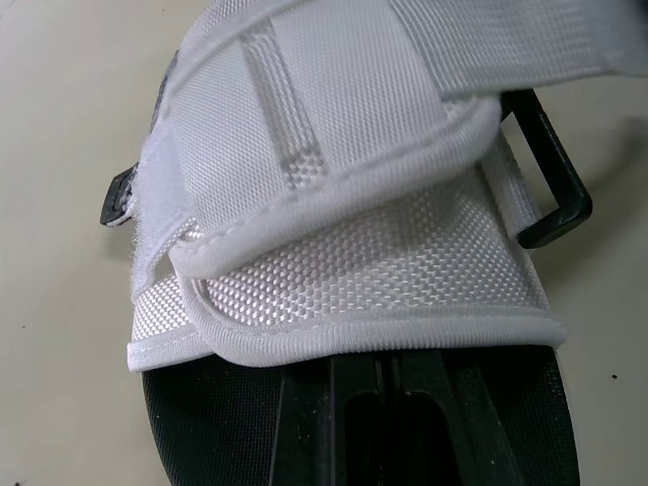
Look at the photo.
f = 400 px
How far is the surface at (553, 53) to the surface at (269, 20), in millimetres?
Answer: Looks like 51 millimetres.
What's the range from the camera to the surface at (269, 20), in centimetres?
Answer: The camera is 7.1 centimetres from the surface at (269, 20).
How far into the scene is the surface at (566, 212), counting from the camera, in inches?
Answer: Its depth is about 3.5 inches.
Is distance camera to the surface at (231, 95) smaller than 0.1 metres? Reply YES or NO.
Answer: YES
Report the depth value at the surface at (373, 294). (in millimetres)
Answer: Estimated at 64 millimetres.
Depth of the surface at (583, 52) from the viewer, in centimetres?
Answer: That's 7.2 centimetres.
